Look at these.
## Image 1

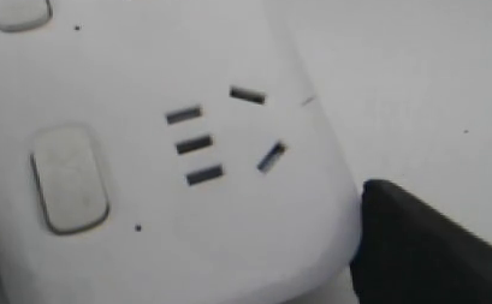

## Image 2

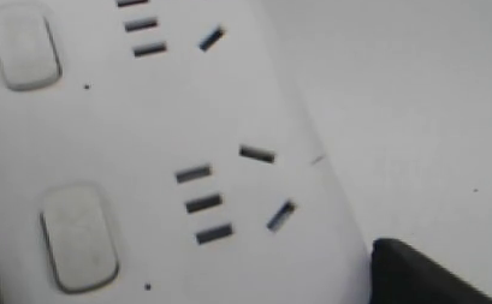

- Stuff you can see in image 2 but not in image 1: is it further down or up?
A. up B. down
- A
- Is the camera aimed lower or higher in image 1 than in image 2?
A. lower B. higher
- A
